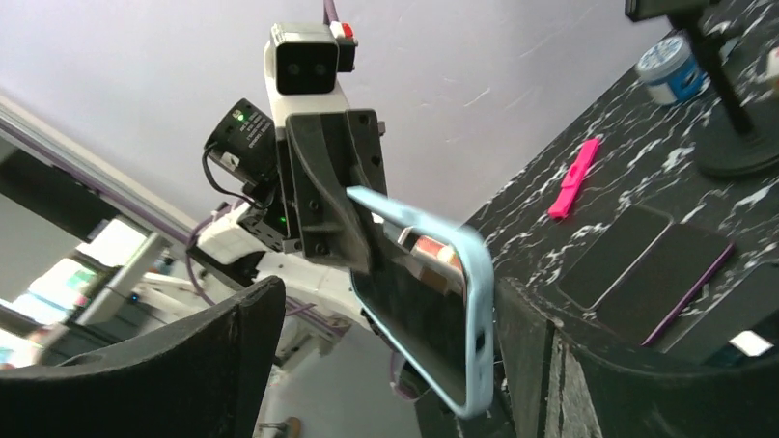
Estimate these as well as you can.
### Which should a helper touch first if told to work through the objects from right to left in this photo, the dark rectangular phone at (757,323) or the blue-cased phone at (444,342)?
the dark rectangular phone

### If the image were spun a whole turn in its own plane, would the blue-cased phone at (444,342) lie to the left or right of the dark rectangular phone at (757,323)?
left

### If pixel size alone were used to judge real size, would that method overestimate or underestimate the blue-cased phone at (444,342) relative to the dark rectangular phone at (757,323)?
overestimate

